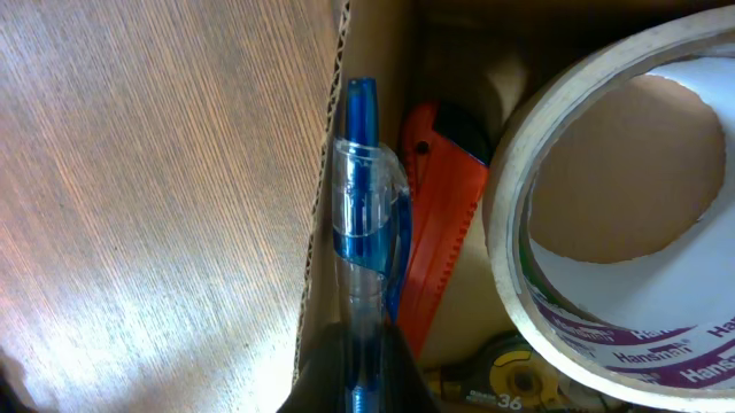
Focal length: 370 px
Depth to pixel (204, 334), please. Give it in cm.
Close to 21.6 centimeters.
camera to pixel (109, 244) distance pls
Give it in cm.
Close to 21.4 centimeters.
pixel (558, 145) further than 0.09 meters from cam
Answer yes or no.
yes
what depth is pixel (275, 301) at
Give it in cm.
Pixel (275, 301) sits about 19.9 centimeters away.
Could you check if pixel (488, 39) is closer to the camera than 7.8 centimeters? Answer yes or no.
no
